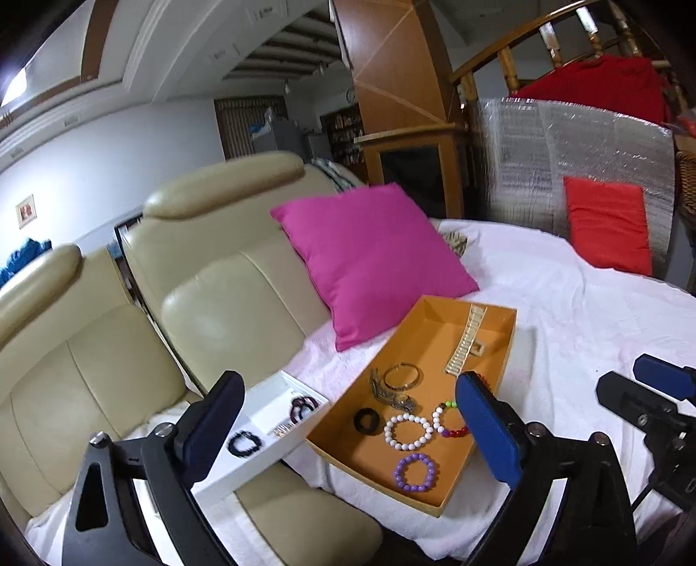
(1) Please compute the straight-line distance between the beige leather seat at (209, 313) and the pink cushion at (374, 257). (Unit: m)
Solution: I'd say 0.356 meters.
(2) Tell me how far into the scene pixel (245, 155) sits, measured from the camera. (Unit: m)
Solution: Estimated at 3.756 meters.
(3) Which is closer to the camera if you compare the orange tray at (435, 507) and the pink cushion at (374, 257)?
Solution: Pretty sure it's the orange tray.
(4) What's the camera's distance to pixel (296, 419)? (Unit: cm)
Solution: 39.9 centimeters.
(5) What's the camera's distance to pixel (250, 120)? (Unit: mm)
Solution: Maybe 3640 millimeters.
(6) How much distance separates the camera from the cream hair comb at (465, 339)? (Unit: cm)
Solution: The depth is 41.0 centimeters.
